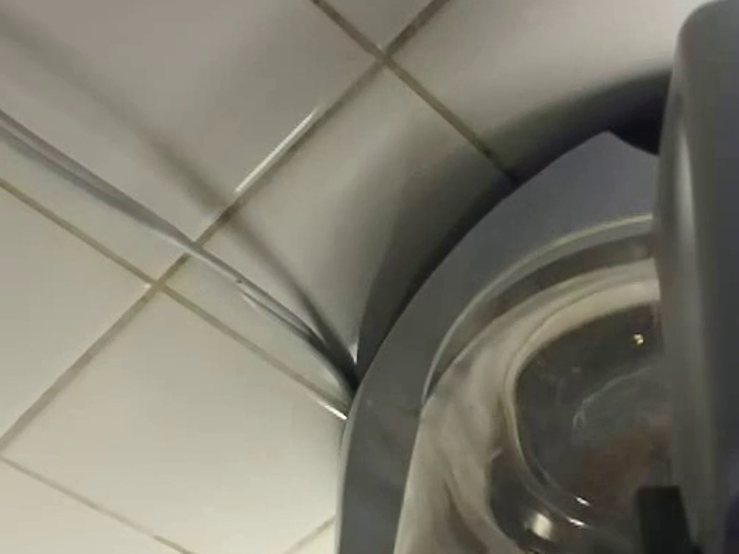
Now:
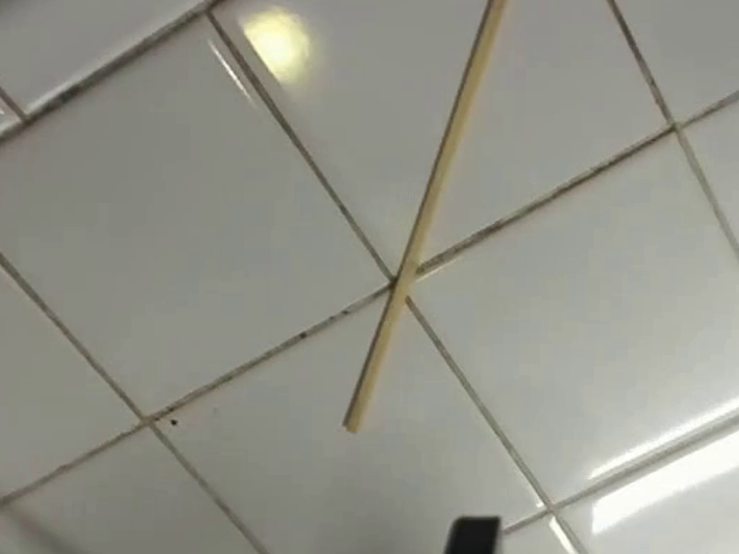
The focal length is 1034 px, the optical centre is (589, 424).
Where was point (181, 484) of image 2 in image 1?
out of view
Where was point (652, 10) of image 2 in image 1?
out of view
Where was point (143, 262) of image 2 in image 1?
out of view
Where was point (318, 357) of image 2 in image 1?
out of view
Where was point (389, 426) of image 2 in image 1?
out of view
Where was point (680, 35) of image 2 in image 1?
out of view
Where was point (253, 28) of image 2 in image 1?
out of view
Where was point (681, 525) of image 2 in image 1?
out of view
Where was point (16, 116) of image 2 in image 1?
out of view
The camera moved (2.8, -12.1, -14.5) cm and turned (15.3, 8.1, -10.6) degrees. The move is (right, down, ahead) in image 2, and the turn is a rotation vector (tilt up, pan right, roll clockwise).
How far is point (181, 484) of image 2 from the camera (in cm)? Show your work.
Match in image 1: out of view, so can't triangulate
Depth by eye ~ 40.6 cm
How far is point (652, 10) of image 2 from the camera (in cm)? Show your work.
Match in image 1: out of view, so can't triangulate
Depth by eye ~ 32.7 cm
